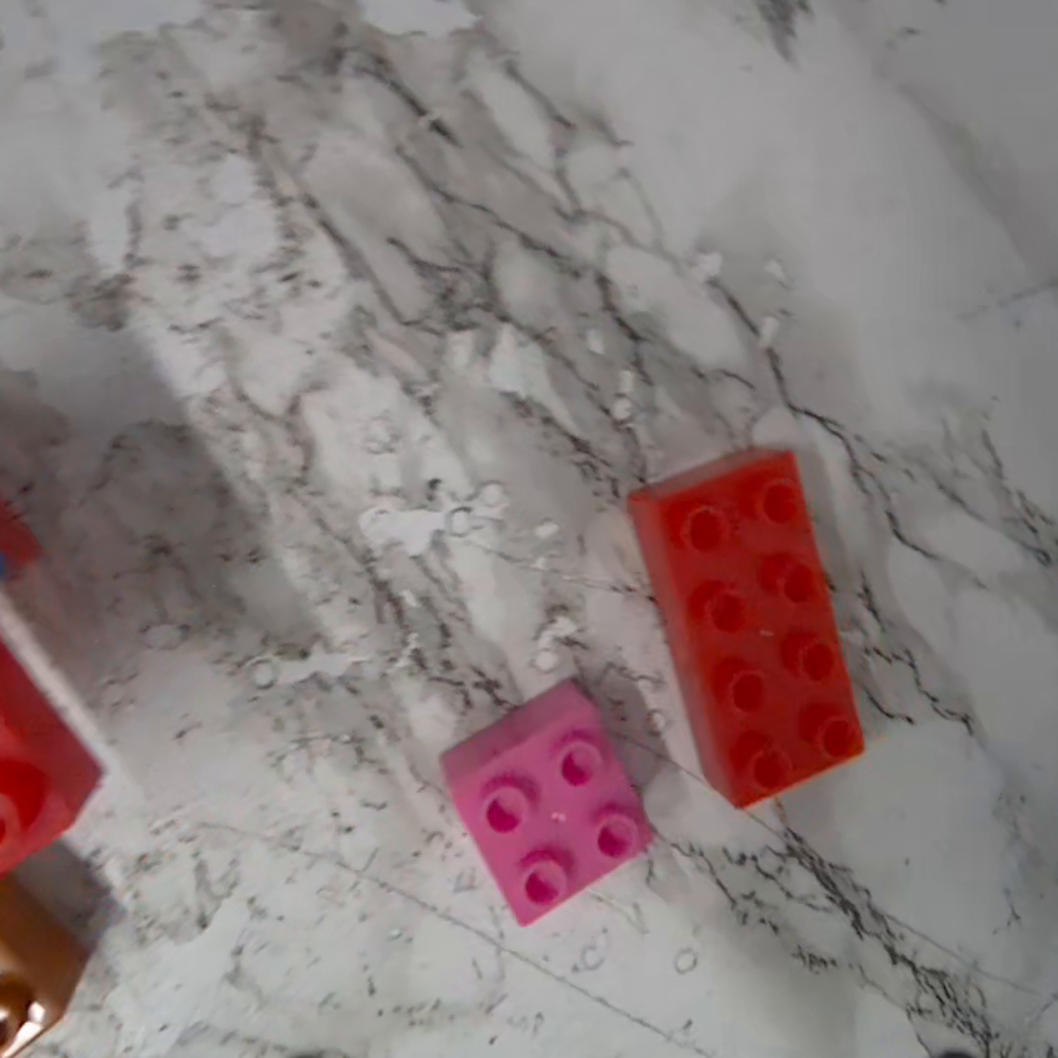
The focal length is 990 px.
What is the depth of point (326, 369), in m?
0.192
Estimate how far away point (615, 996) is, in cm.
22.5
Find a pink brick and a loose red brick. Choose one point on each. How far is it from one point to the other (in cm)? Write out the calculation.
Pink brick: pixel (544, 806), depth ≈ 19.5 cm
Loose red brick: pixel (749, 626), depth ≈ 20.0 cm
Offset across the image ≈ 5.2 cm
Depth offset = 20.0 − 19.5 = 0.5 cm
Straight-line distance = √(offset across the image² + depth offset²) = √(5.2² + 0.5²) = 5.2 cm
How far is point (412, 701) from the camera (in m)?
0.204
